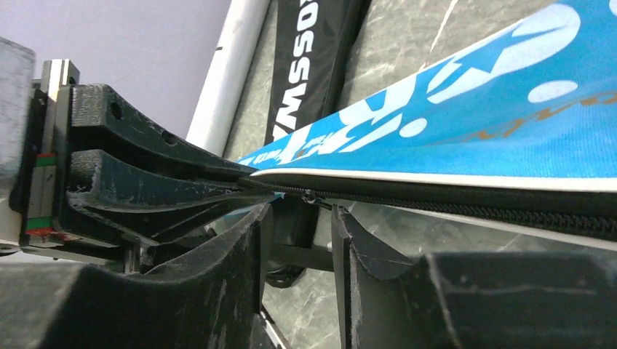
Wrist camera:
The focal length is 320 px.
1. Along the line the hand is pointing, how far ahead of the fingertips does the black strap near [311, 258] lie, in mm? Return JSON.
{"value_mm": 59}
